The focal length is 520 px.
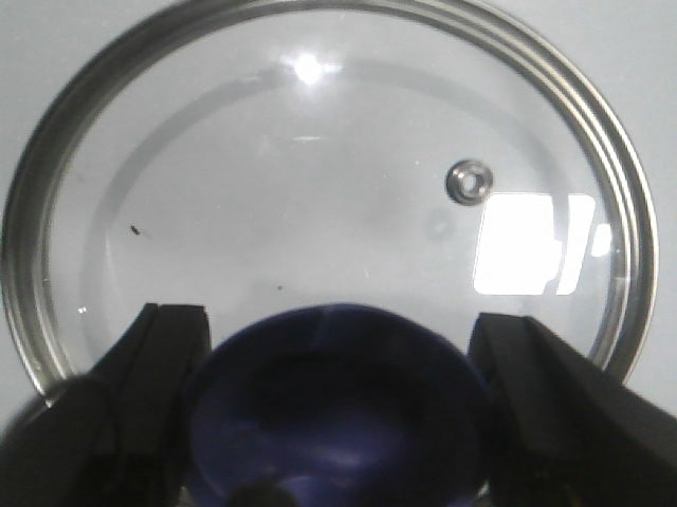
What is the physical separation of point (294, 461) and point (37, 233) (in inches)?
3.76

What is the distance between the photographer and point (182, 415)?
0.296 ft

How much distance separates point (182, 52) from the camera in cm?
12.7

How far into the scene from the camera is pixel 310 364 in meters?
0.091

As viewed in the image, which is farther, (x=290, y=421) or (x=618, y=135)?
(x=618, y=135)

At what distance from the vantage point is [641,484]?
0.225 ft

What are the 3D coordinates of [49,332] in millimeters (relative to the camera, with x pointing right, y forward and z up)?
(-83, 151, -29)

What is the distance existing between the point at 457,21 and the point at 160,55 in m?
0.072

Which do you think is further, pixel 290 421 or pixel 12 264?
pixel 12 264

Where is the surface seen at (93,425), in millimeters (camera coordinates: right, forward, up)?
(-35, 74, -27)

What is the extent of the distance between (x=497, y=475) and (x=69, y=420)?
2.70 inches

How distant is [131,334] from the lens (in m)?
0.099

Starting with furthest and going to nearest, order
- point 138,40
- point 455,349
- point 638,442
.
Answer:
point 138,40 → point 455,349 → point 638,442

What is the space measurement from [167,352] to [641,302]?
0.421 feet

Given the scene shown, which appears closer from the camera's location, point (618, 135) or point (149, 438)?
point (149, 438)

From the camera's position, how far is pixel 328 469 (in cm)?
9.2

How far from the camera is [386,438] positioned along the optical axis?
92mm

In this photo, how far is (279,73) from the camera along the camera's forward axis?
13.2cm

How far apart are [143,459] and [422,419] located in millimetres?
46

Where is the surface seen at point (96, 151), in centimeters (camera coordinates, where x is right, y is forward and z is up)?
(-6.3, 13.6, 2.1)

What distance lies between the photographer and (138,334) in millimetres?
100

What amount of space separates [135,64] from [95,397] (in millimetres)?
82

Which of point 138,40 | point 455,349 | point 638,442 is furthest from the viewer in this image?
point 138,40
